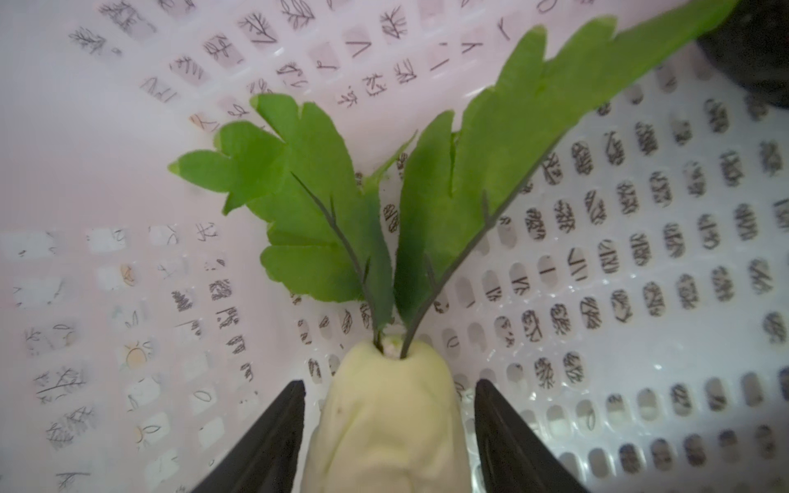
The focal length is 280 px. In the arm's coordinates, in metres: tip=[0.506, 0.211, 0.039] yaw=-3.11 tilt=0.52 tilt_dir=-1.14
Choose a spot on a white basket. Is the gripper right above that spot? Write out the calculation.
White basket: at (647, 382)
Where the gripper would land: (387, 397)
Offset right in the image ≈ 0.086 m
Offset up in the image ≈ 0.005 m
Image right, in the arm's axes = (cos(yaw), sin(yaw)) = (cos(-3.11), sin(-3.11)) = (-1.000, -0.032)
Image up, in the arm's axes = (-sin(yaw), cos(yaw)) = (0.032, -1.000)
Move = offset right * image right + offset up * image up = 0.086 * (-1.000, -0.032) + 0.005 * (0.032, -1.000) = (-0.086, -0.008) m
New position = tip + move = (0.506, 0.211) + (-0.086, -0.008) = (0.420, 0.203) m
Distance to move = sqrt((-0.086)^2 + (-0.008)^2) = 0.086 m
Lined up (within 0.02 m)? 0.086 >= 0.02, so no
